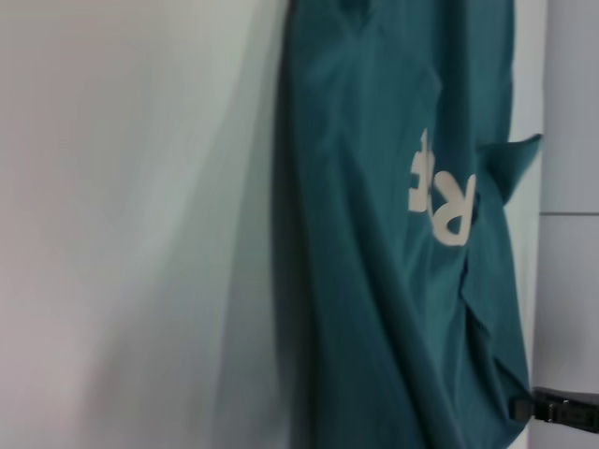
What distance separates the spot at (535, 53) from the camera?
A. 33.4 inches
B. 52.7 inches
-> A
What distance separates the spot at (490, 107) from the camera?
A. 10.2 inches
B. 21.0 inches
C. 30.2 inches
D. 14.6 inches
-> B
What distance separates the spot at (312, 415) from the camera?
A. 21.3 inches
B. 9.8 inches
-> B
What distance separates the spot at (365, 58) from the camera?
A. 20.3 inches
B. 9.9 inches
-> B
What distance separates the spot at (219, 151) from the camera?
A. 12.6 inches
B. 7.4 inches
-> B
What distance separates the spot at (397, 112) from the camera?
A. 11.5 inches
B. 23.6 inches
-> A
